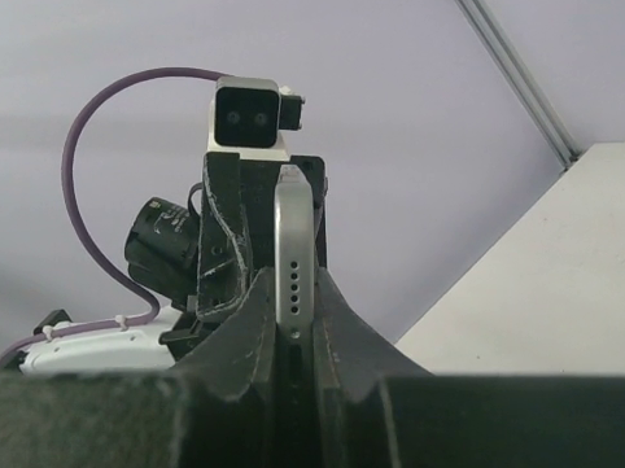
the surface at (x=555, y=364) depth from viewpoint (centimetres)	61
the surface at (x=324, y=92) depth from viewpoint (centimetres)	88
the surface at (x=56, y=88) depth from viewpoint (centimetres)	76
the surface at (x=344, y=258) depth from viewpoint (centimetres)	92
